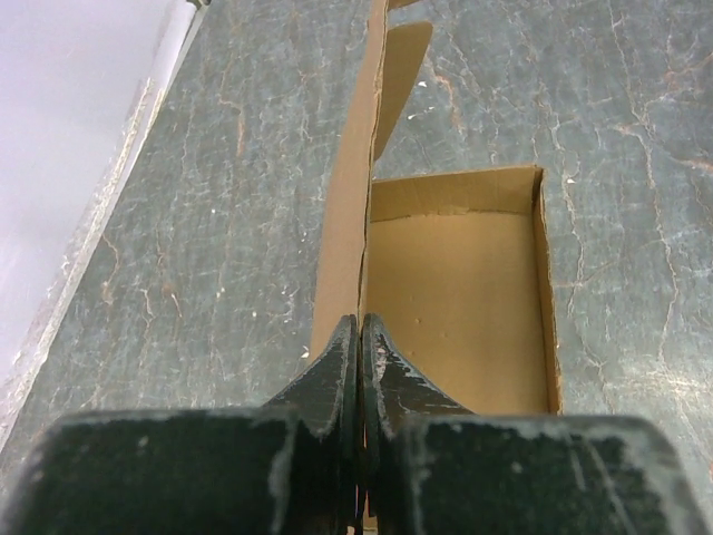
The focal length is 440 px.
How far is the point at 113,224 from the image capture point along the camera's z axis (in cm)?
56.3

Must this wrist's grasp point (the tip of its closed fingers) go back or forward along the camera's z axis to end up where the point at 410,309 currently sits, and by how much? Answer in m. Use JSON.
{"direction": "forward", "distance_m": 0.253}

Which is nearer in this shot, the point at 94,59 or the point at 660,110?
the point at 660,110

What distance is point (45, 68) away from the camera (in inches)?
19.67

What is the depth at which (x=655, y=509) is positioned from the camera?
29 millimetres

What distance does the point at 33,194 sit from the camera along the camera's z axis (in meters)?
0.496

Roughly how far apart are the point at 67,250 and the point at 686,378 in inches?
25.65

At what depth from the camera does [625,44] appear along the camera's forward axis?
44.8cm

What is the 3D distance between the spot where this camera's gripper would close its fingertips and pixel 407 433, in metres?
0.115

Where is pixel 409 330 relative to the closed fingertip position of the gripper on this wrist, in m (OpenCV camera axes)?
(0.044, 0.038, 0.246)

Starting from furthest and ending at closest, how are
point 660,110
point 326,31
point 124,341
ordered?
1. point 326,31
2. point 124,341
3. point 660,110

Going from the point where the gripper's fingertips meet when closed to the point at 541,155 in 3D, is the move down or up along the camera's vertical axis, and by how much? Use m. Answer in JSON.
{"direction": "up", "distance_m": 0.129}

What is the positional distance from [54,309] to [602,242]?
0.604 meters

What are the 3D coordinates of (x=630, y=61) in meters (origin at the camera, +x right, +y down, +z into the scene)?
(0.273, -0.210, 0.440)

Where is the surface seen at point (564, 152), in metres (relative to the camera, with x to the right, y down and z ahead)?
(0.197, -0.112, 0.423)

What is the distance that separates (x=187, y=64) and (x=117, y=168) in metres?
0.195

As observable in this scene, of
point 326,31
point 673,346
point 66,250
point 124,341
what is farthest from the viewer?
point 326,31

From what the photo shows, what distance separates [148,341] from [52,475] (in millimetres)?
499

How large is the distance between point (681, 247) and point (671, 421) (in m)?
0.143

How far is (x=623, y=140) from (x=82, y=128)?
62.0 centimetres

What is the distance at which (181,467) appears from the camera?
0.032m

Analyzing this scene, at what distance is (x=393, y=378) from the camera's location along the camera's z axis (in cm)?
9.1

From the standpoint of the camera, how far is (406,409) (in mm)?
74

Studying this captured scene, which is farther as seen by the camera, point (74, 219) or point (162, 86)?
point (162, 86)

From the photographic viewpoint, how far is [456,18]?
528 millimetres

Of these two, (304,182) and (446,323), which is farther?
(304,182)

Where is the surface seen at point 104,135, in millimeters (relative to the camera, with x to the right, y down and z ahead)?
(-344, -175, 572)
